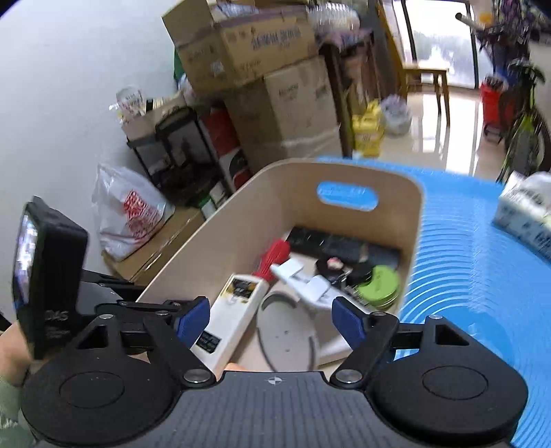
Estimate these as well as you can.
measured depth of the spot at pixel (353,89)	123.0 cm
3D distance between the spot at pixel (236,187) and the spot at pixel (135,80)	76.7 cm
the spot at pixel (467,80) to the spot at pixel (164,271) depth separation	154.2 cm
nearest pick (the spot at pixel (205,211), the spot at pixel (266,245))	the spot at pixel (266,245)
